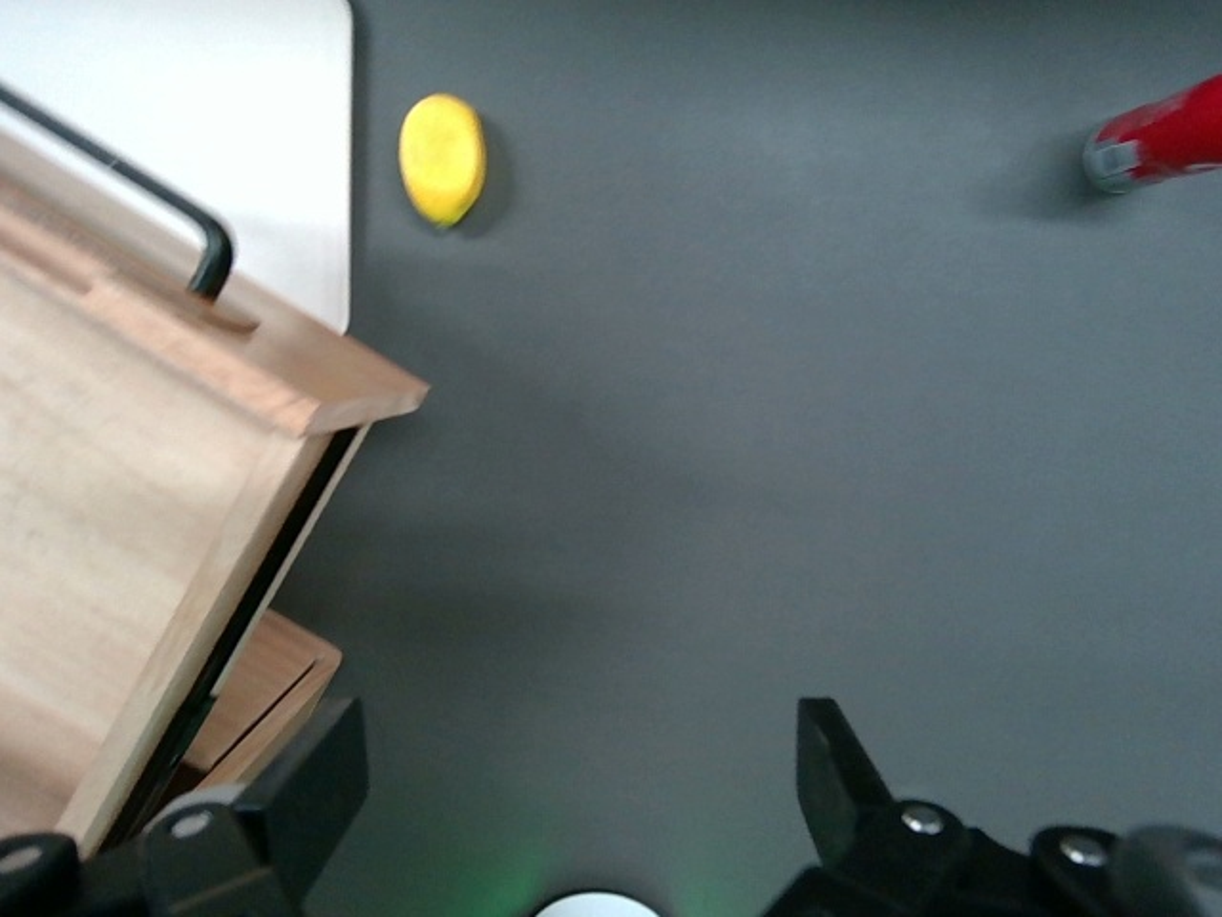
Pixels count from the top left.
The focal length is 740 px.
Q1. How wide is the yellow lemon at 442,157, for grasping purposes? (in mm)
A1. 60 mm.

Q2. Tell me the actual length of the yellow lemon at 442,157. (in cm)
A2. 8.7 cm.

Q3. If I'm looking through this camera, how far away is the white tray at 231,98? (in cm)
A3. 52.6 cm.

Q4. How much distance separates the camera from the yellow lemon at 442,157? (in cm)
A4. 49.5 cm.

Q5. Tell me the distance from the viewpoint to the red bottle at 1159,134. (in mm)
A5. 450 mm.

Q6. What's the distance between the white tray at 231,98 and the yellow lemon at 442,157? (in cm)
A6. 17.2 cm.

